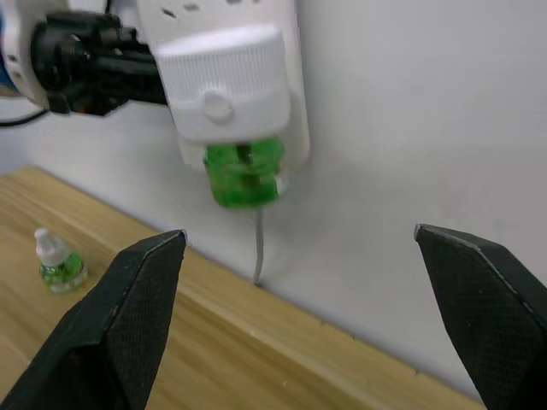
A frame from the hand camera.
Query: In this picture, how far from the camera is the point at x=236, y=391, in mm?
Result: Approximately 296 mm.
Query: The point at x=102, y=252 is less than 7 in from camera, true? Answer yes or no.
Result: no
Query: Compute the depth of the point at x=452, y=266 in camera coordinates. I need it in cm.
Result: Depth: 8.4 cm.
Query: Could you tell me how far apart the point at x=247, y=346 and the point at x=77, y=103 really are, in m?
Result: I'd say 0.259 m.
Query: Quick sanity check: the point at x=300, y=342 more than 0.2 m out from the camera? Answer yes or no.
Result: yes
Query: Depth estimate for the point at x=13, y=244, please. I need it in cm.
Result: It's roughly 44.2 cm from the lens.
